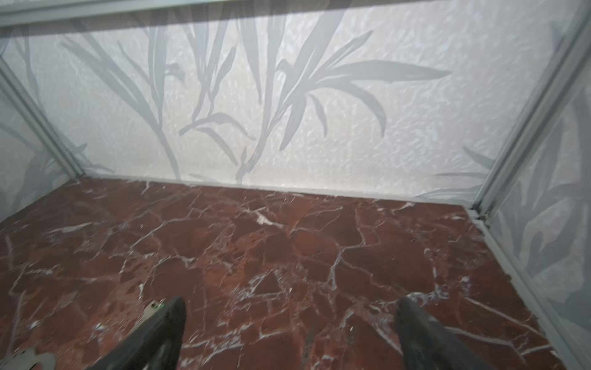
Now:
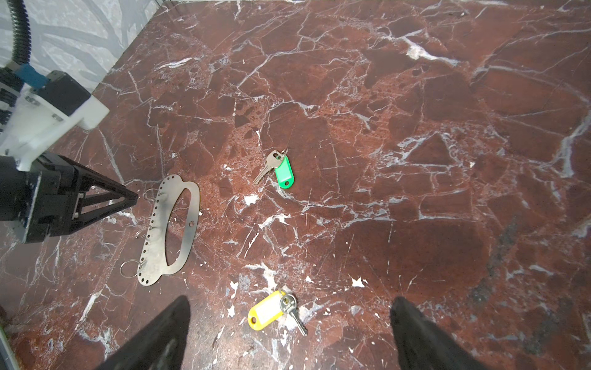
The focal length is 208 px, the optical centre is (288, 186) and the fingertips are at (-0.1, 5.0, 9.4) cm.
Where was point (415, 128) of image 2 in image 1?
[259, 269]
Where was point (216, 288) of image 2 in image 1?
out of view
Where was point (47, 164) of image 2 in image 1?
out of view
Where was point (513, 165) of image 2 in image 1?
[311, 286]
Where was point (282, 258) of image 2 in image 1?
out of view
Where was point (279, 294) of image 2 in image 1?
out of view
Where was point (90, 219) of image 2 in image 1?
out of view
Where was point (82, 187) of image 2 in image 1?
out of view
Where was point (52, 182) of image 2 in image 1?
out of view
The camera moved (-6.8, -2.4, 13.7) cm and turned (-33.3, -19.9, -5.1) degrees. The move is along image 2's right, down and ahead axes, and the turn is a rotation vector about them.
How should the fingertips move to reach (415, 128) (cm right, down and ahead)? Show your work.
In image 1: (259, 269)
Lens distortion: small
Without the rotation = (259, 269) rotated by (33.3, 19.9, 5.1) degrees = (332, 143)
Shift in x = 332 − 415 = -83 px
Pixels from centre = 332 − 288 = 44 px
Depth = (focal length × move right − pixels from centre × move ahead) / shift = (208 × (-6.8) − 44 × 13.7) / (-83) = (-1414.4 − 602.8) / (-83) = -2017.2 / (-83) = 24.3 cm
Right of the camera ≈ 15.0 cm
Down from the camera ≈ -6.3 cm
Offset = (right, down, depth) − fingertips = (15.0, -6.3, 24.3) − (-0.1, 5.0, 9.4) = (15.1, -11.3, 14.9) cm
Between the fingers? no
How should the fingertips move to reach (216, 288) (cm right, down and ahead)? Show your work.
In image 1: out of view, so can't triangulate
Depth by eye ≈ 25.0 cm
Right of the camera ≈ -8.6 cm
Down from the camera ≈ 11.4 cm
Offset = (right, down, depth) − fingertips = (-8.6, 11.4, 25.0) − (-0.1, 5.0, 9.4) = (-8.5, 6.4, 15.6) cm
Between the fingers? no
